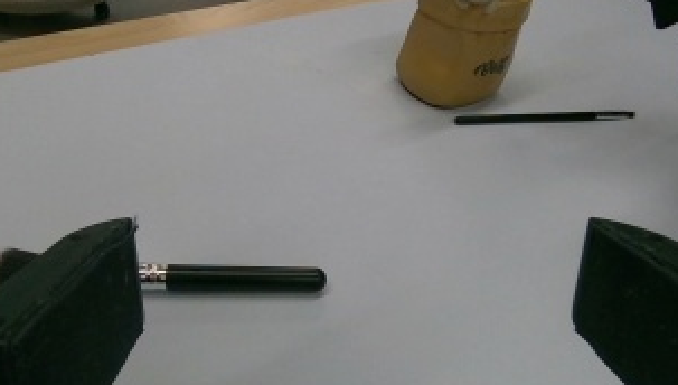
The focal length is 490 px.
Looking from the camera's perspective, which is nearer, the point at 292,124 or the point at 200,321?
the point at 200,321

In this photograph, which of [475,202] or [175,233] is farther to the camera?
[475,202]

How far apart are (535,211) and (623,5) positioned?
0.417 meters

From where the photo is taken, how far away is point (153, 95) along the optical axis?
33.7cm

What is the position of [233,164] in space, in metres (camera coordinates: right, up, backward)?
(-0.064, 0.017, -0.292)

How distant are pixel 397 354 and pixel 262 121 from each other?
184 millimetres

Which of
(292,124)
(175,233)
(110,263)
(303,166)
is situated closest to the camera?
(110,263)

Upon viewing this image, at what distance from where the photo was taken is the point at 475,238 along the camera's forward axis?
0.271m

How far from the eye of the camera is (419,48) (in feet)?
1.159

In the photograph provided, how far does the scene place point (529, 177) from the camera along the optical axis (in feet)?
1.046

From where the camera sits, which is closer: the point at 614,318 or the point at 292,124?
the point at 614,318

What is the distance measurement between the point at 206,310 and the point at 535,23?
45.7 cm

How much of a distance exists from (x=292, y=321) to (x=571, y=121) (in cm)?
27.6

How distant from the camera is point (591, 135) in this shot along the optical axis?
366 mm

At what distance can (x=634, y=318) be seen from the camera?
0.079 metres

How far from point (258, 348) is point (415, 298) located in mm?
79

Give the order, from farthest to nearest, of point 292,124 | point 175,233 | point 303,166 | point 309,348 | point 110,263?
point 292,124 → point 303,166 → point 175,233 → point 309,348 → point 110,263

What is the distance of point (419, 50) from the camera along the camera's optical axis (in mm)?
354

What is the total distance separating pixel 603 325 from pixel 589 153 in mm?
293

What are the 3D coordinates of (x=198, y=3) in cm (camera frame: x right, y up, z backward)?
(-54.8, 73.1, -186.0)

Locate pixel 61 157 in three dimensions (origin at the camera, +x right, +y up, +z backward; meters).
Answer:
(-0.165, 0.021, -0.277)

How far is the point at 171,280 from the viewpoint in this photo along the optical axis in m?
0.215

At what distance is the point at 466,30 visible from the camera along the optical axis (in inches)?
12.94
